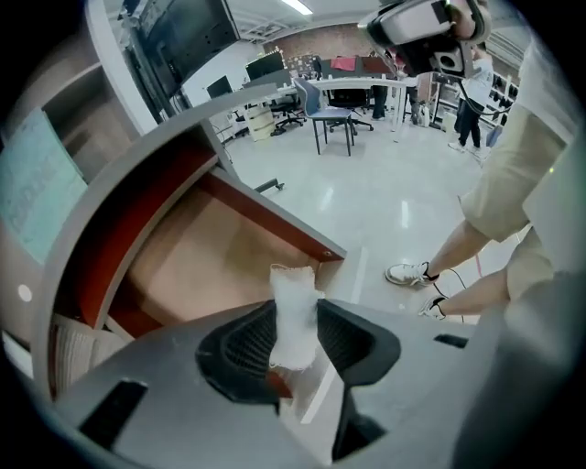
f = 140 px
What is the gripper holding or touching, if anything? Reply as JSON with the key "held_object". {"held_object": "a small white, soft-looking piece of material"}
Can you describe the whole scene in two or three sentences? A wide-angle camera looks past a gripper pinching something white toward an open, empty-looking drawer with a light wooden base. Beyond it is a bright room with a shiny pale floor, desks, chairs and monitors. A person in light shorts and sneakers stands on the right, and someone else stands farther back.
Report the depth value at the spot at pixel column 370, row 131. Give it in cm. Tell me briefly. I'd estimate 168.6 cm.
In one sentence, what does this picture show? A black-fingered gripper holds a small white item near an open wooden drawer in an office or lab, with people standing nearby.
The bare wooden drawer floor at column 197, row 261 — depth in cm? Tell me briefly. Estimated at 15.0 cm.
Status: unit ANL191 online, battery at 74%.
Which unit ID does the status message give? ANL191
